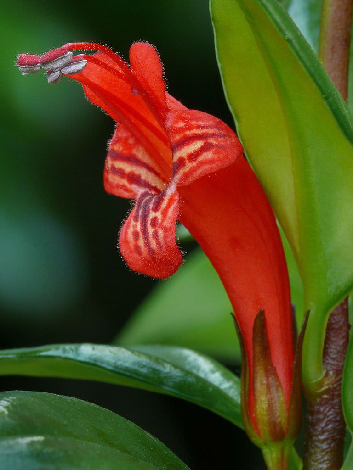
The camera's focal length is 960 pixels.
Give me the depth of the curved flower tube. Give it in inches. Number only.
5.2
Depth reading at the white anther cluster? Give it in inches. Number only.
5.2
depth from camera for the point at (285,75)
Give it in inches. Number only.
4.7
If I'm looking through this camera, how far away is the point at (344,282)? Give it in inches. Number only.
4.9
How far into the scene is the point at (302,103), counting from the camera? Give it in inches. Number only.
4.7
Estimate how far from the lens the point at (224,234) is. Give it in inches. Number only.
5.3
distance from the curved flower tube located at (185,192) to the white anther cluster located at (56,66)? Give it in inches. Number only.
1.0
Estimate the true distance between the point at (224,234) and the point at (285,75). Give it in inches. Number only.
1.0
